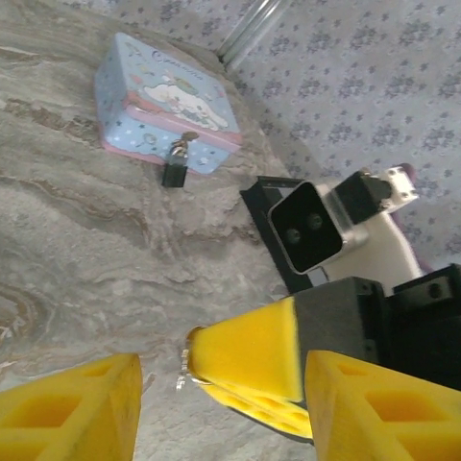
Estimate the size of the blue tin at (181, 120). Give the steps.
True span ≈ 19.9 cm
Edges: (94, 81), (239, 146)
Span in pixels = sqrt((239 - 94)^2 + (146 - 81)^2) = 159 px
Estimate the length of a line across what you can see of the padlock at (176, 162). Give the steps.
True span ≈ 7.2 cm
Edges: (169, 188), (186, 131)
Span in pixels = sqrt((186 - 169)^2 + (188 - 131)^2) = 59 px
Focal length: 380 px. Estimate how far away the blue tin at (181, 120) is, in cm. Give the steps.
Distance = focal length * true span / span in pixels = 380 * 19.9 / 159 = 47.6 cm
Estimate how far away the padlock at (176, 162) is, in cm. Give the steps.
Distance = focal length * true span / span in pixels = 380 * 7.2 / 59 = 46.4 cm
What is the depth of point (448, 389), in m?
0.069
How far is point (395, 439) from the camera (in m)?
0.055
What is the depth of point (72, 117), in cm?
43.4
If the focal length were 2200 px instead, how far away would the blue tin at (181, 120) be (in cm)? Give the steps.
Distance = focal length * true span / span in pixels = 2200 * 19.9 / 159 = 275.3 cm
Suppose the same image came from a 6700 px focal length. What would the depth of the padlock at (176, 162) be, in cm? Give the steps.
Distance = focal length * true span / span in pixels = 6700 * 7.2 / 59 = 817.6 cm
